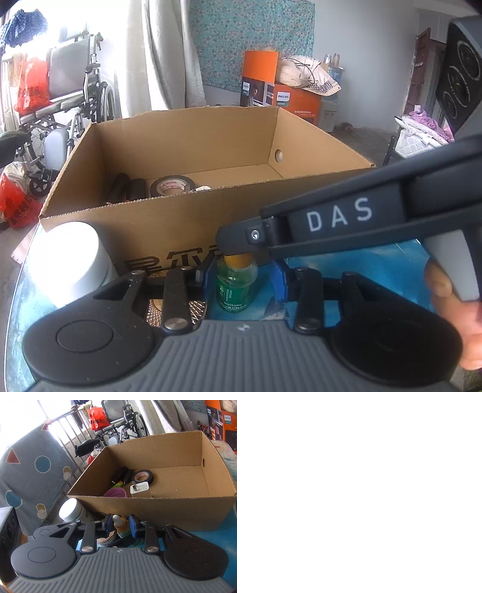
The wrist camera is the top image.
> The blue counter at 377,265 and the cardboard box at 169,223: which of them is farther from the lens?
For the blue counter at 377,265 versus the cardboard box at 169,223, the deeper object is the blue counter.
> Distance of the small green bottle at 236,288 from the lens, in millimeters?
The range from the camera to the small green bottle at 236,288 is 162 millimeters.
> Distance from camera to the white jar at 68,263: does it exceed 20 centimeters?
no
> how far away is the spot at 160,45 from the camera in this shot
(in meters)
The spot at 160,45 is at a depth of 0.905 meters.
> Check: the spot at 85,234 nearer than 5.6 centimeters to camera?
no
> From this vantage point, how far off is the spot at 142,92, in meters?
From the lens, the spot at 142,92 is about 1.091 meters away.
